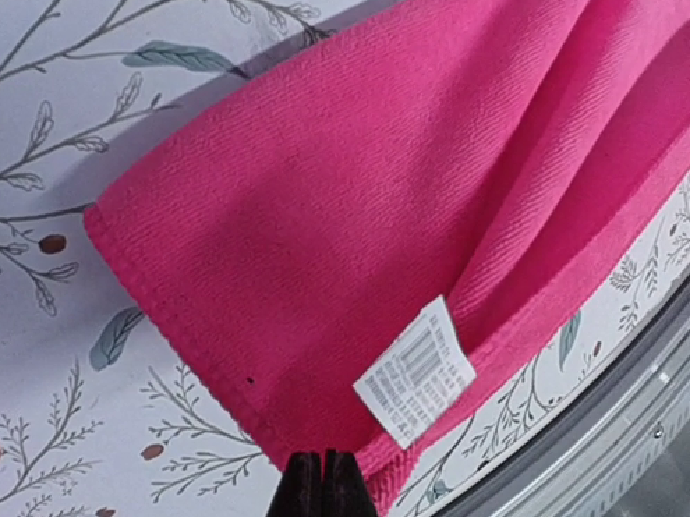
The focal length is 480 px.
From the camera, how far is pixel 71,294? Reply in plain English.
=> From the viewpoint of this photo, pixel 71,294 is 12.2 cm away.
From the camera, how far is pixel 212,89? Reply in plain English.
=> From the viewpoint of this photo, pixel 212,89 is 12.3 cm away.
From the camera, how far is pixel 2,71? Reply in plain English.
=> From the viewpoint of this photo, pixel 2,71 is 9.8 cm away.
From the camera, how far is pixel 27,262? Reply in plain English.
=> From the viewpoint of this photo, pixel 27,262 is 11.5 cm away.
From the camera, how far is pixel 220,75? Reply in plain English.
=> From the viewpoint of this photo, pixel 220,75 is 12.3 cm away.
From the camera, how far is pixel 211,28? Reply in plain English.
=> From the viewpoint of this photo, pixel 211,28 is 11.8 cm away.
